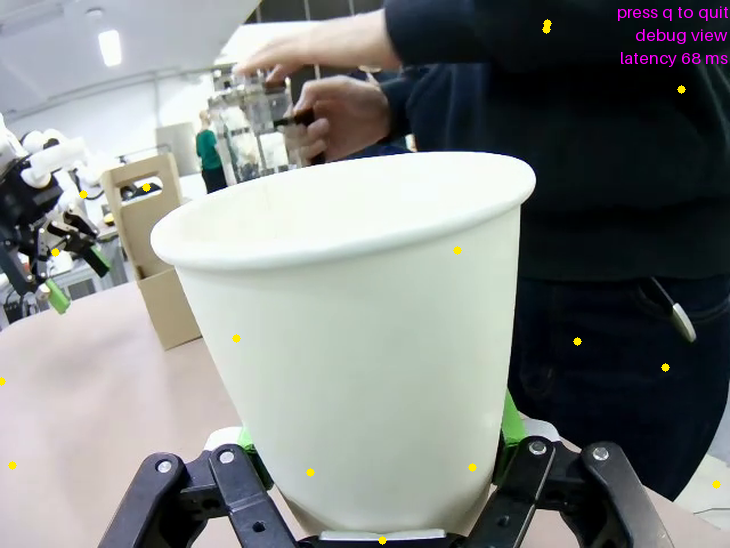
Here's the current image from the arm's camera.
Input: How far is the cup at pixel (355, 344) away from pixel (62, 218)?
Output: 50.3 centimeters
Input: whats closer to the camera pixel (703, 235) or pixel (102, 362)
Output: Pixel (703, 235)
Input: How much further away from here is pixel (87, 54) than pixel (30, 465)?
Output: 307.0 centimeters
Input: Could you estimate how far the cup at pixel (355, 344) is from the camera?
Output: 6.8 centimeters
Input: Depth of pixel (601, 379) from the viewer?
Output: 30.6 centimeters
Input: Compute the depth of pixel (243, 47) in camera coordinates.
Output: 516.5 centimeters
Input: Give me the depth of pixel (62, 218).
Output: 40.4 centimeters
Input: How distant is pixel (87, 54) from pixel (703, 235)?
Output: 518.3 centimeters
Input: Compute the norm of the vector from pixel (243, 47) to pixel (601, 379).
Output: 631.6 centimeters
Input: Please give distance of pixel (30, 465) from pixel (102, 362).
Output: 19.4 centimeters
